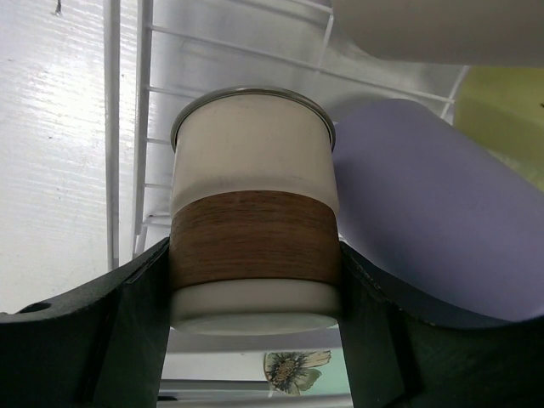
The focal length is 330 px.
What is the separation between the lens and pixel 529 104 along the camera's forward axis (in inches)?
5.89

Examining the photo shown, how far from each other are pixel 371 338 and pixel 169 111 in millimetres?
176

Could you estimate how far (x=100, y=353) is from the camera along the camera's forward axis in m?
0.074

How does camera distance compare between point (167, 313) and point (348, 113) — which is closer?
point (167, 313)

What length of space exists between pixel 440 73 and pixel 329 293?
19.8cm

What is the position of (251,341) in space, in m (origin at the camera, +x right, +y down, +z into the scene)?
(-0.010, 0.069, 0.169)

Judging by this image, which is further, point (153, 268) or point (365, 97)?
point (365, 97)

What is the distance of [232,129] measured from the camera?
4.66 inches

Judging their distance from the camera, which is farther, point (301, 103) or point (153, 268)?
point (301, 103)

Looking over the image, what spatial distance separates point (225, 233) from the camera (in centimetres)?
10.3

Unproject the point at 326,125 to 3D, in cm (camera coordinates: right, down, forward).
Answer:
(2.4, -3.5, 14.3)

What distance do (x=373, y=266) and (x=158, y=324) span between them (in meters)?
0.074

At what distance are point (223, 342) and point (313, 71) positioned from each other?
169 mm

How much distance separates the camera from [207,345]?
166 mm

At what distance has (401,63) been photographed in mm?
219

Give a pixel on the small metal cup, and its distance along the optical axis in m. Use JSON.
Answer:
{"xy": [252, 195], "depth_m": 0.107}

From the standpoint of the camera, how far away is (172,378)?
0.343 meters

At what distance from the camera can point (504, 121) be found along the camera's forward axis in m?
0.163
